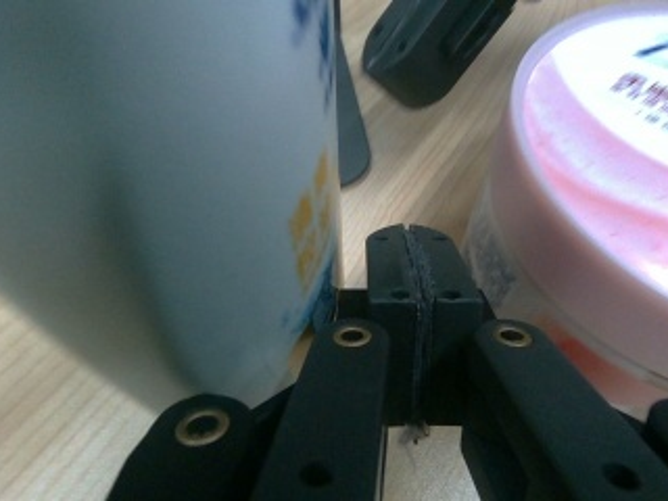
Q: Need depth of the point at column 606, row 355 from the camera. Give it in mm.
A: 84 mm.
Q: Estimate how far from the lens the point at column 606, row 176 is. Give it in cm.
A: 8.0 cm.
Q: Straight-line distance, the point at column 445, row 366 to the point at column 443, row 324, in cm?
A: 0.7 cm.
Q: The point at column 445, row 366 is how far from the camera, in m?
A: 0.074 m.
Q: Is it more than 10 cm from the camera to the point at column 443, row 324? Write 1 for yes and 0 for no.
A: 0
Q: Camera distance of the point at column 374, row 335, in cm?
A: 6.9 cm.
